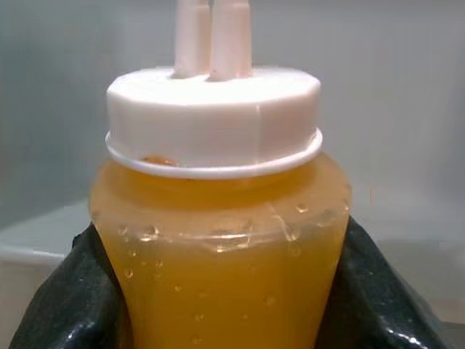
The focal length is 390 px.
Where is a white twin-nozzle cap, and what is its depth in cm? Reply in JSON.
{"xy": [212, 117], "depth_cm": 5.5}
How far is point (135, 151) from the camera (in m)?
0.060
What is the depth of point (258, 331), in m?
0.062
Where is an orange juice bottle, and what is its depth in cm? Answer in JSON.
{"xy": [219, 203], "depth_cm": 5.9}
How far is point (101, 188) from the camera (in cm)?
6.6
